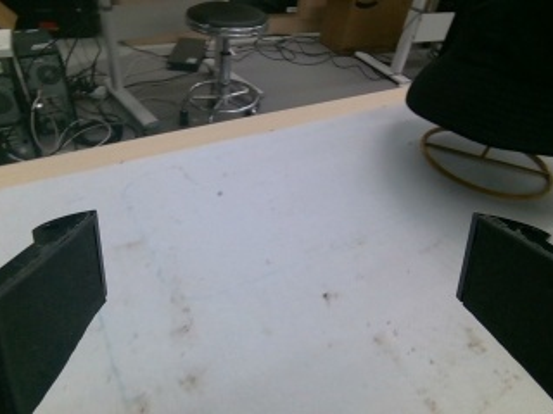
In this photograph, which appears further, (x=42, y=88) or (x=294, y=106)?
(x=294, y=106)

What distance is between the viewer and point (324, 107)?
22.85 inches

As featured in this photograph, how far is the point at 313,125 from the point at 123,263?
32.6cm

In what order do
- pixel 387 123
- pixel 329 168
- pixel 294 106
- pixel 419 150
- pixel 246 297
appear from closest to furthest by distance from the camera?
pixel 246 297, pixel 329 168, pixel 419 150, pixel 387 123, pixel 294 106

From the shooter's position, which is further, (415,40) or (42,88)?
(415,40)

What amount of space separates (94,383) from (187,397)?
6.1cm

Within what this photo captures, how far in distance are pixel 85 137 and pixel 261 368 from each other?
149.6 centimetres

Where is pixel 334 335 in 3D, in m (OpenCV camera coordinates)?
(0.042, 0.096, 0.285)

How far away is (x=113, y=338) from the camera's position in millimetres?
255

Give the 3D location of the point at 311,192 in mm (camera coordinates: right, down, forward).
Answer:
(37, -16, 412)

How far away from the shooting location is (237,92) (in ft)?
5.519

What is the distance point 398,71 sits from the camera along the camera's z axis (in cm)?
229.3

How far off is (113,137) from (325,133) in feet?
4.130

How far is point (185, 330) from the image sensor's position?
0.882 feet

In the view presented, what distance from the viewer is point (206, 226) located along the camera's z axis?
35.1cm

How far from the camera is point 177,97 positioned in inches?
72.28

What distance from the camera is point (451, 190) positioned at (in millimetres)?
449

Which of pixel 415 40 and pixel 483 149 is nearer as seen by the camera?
pixel 483 149

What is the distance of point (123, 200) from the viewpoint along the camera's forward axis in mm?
362

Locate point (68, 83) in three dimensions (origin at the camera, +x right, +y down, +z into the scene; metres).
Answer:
(-0.830, -0.494, 1.413)

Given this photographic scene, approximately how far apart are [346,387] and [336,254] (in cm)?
12.0

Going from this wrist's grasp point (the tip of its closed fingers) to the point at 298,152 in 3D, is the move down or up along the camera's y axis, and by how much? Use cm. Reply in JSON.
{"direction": "up", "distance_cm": 7.4}

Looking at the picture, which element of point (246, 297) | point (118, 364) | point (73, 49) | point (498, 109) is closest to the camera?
point (118, 364)

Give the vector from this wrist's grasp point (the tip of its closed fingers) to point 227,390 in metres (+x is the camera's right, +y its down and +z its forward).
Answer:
(-0.033, 0.114, 0.129)

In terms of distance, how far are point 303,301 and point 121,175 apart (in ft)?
0.770

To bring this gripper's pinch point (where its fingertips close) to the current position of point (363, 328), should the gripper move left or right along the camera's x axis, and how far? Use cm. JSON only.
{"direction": "right", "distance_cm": 6.6}

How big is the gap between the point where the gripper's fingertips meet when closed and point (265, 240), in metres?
0.237
